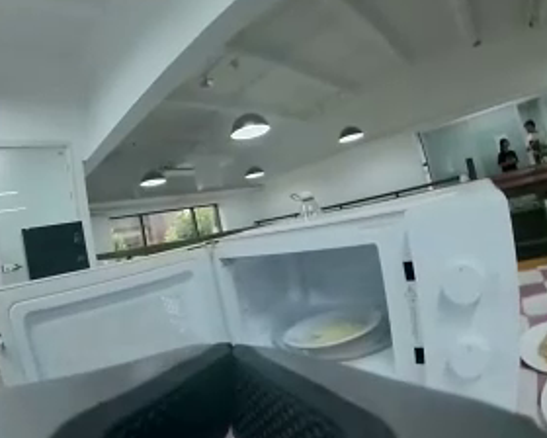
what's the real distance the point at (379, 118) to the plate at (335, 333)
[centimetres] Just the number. 503.1
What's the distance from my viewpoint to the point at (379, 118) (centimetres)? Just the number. 481.1
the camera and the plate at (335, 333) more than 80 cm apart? No.
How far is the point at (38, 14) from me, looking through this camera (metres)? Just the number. 1.930
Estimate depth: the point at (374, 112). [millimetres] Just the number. 4840
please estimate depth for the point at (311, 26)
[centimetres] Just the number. 301.2
